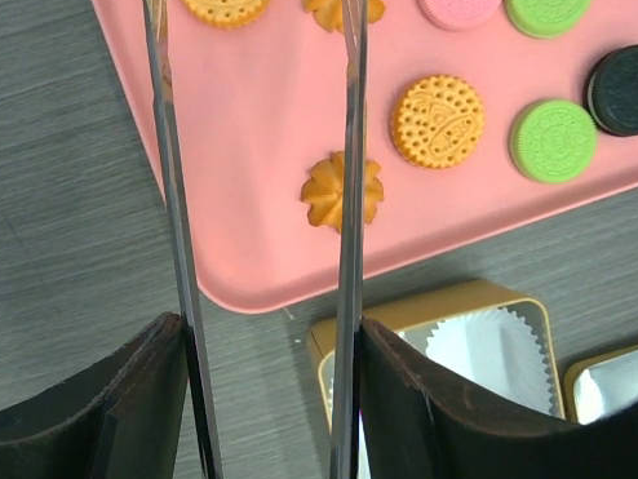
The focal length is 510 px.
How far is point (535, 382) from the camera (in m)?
0.26
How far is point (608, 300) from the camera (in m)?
0.29
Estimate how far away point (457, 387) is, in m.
0.09
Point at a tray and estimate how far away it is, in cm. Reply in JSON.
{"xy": [261, 85], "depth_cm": 26.1}
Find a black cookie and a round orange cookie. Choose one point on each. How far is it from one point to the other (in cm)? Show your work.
Black cookie: at (632, 94), depth ~ 26.2 cm
Round orange cookie: at (439, 111), depth ~ 25.9 cm
Gap in the image plane ~ 10.3 cm
Depth gap = 26.2 - 25.9 = 0.3 cm
Distance = sqrt(gap in the image plane**2 + depth gap**2) = sqrt(10.3**2 + 0.3**2) = 10.3 cm
